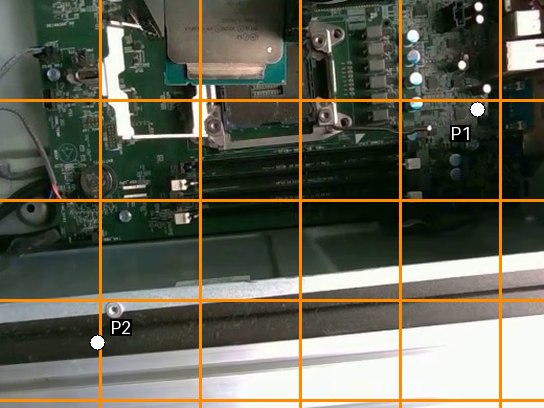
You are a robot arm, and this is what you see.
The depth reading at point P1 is 0.269 meters.
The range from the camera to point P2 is 0.119 meters.
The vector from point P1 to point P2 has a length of 0.257 meters.
